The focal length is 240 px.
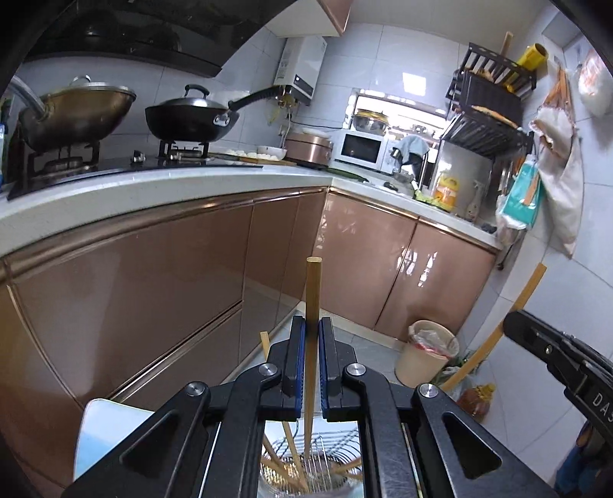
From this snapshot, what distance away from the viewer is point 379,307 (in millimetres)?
1176

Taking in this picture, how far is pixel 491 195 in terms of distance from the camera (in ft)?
3.482

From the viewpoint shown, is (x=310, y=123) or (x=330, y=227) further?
(x=310, y=123)

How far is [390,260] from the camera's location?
3.538 feet

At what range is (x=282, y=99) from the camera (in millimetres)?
1229

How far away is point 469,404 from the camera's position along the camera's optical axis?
624 millimetres

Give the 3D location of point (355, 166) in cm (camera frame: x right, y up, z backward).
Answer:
(30.7, 63.9, -149.7)

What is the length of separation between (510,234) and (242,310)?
1.058 metres

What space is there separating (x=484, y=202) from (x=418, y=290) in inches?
29.79

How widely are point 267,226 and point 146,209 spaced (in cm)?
41.7

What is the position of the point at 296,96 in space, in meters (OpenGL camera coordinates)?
(-0.087, 1.036, -1.224)

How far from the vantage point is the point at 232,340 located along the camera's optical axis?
72.4cm

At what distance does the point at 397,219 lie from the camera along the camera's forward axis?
3.305ft

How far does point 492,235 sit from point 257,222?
992 mm

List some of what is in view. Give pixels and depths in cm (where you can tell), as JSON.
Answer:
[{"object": "small table", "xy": [100, 421]}, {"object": "wooden chopstick", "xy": [312, 299], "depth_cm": 11.4}, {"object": "wire utensil holder", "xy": [326, 460]}, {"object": "lined bin", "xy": [425, 353], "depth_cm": 87.6}]

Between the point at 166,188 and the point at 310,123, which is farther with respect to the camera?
the point at 310,123

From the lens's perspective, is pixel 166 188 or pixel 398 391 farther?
pixel 166 188

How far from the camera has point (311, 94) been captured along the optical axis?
4.314 feet
